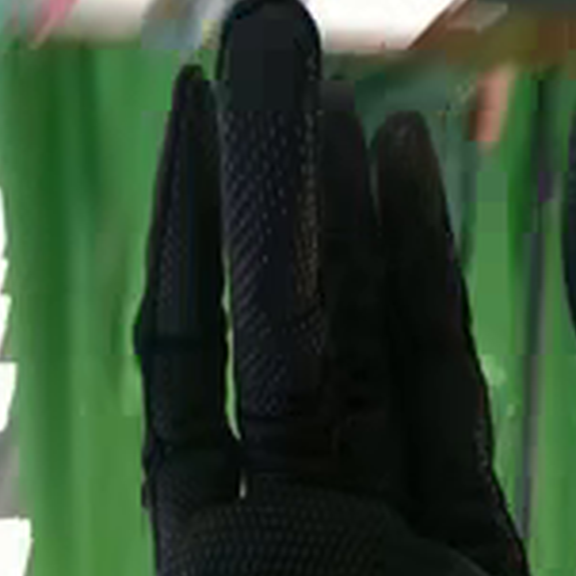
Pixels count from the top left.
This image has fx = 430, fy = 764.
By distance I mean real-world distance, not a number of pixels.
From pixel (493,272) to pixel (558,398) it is 0.4 meters.
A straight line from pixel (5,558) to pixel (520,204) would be 2.9 meters long.
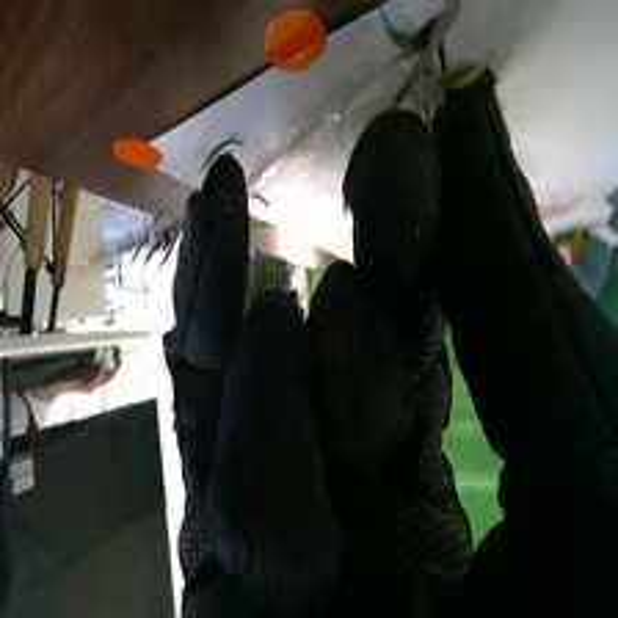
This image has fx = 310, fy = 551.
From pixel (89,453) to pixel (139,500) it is 0.1 meters.
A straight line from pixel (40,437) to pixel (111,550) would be 0.2 meters long.
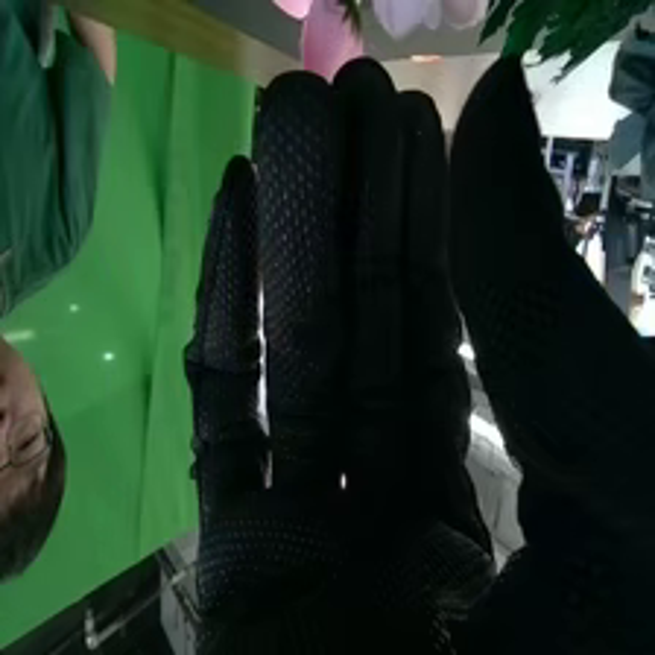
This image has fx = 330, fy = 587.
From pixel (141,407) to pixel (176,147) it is 0.5 meters.
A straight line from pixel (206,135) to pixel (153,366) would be 0.5 meters long.
